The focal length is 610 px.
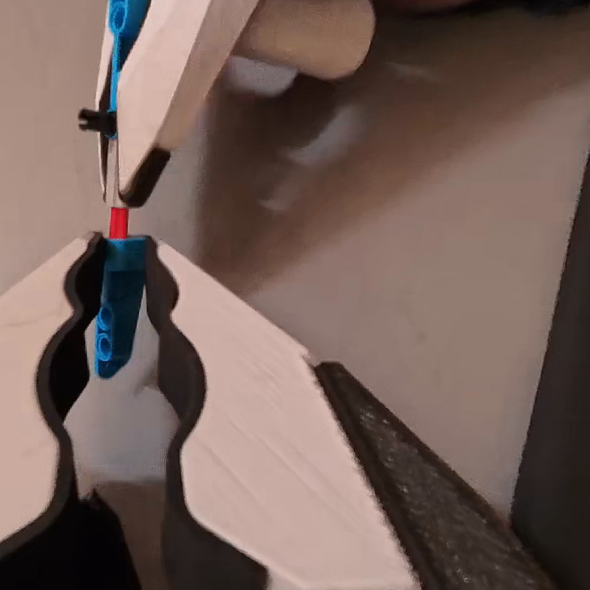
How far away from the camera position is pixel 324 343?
0.18 metres

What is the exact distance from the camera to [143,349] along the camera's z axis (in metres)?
0.17

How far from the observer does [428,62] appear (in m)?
0.22

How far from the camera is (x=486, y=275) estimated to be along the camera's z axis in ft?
0.63

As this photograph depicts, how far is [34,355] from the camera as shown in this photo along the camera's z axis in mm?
88

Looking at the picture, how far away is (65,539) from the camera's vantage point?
0.07 meters
